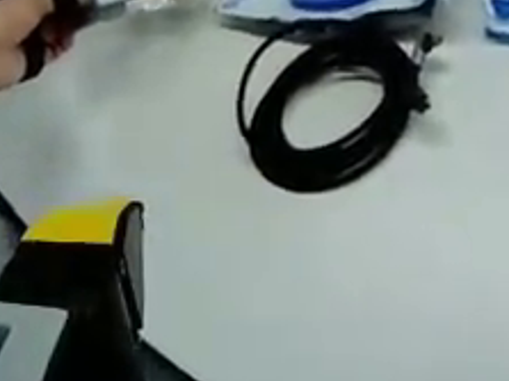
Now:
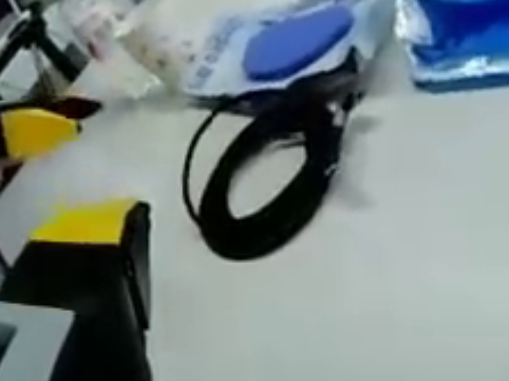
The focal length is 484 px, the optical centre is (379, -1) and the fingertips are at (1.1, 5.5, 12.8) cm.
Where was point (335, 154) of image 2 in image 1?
[414, 93]
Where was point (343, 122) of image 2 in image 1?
[421, 61]
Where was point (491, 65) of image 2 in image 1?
out of view
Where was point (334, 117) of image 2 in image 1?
[411, 56]
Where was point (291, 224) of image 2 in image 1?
[365, 159]
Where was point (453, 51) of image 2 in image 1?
out of view
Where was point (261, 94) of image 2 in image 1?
[316, 23]
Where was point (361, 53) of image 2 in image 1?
out of view
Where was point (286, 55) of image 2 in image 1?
out of view
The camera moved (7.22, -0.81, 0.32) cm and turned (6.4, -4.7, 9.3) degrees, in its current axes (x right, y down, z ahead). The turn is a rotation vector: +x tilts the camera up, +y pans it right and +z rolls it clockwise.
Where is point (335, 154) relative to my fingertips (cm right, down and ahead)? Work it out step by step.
Match in image 1: (414, 93)
Lens distortion: small
Corrected for the turn = (414, 93) rotated by (-6.4, 4.7, -9.3) degrees = (476, 141)
Disparity in x = 476 − 335 = 141 px
Pixels from centre = 476 − 379 = 97 px
Depth = (focal length × move right − pixels from centre × move ahead) / disparity = (484 × 7.22 − 97 × 0.32) / 141 = (3494.48 − 31.04) / 141 = 3463.44 / 141 = 24.6 cm
Right of the camera ≈ -2.3 cm
Down from the camera ≈ 8.2 cm
Offset = (right, down, depth) − fingertips = (-2.3, 8.2, 24.6) − (1.1, 5.5, 12.8) = (-3.4, 2.7, 11.8) cm
Between the fingers? no
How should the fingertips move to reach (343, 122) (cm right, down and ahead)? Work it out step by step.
Match in image 1: (421, 61)
Lens distortion: small
Corrected for the turn = (421, 61) rotated by (-6.4, 4.7, -9.3) degrees = (477, 107)
Disparity in x = 477 − 343 = 134 px
Pixels from centre = 477 − 379 = 98 px
Depth = (focal length × move right − pixels from centre × move ahead) / disparity = (484 × 7.22 − 98 × 0.32) / 134 = (3494.48 − 31.36) / 134 = 3463.12 / 134 = 25.8 cm
Right of the camera ≈ -2.0 cm
Down from the camera ≈ 6.7 cm
Offset = (right, down, depth) − fingertips = (-2.0, 6.7, 25.8) − (1.1, 5.5, 12.8) = (-3.1, 1.2, 13.0) cm
Between the fingers? no
